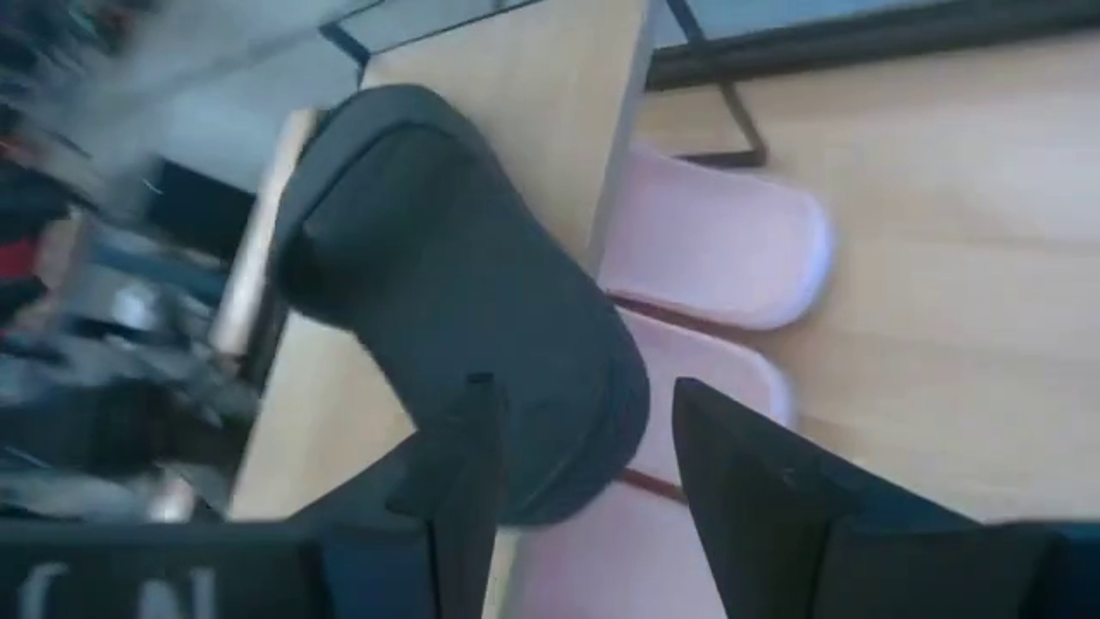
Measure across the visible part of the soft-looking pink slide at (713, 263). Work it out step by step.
Real span ≈ 8.0 cm
Endpoints: (700, 316), (737, 175)
Apparent span = √((737 − 700)² + (316 − 175)²) = 146 px
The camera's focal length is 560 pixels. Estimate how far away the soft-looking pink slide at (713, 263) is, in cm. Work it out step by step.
Distance = focal length × real span ÷ apparent span = 560 × 8.0 ÷ 146 = 30.7 cm
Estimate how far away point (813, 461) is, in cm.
7.0
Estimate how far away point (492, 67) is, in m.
0.27
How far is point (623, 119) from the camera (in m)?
0.21
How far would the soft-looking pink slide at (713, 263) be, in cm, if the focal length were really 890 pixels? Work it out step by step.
Distance = focal length × real span ÷ apparent span = 890 × 8.0 ÷ 146 = 48.8 cm
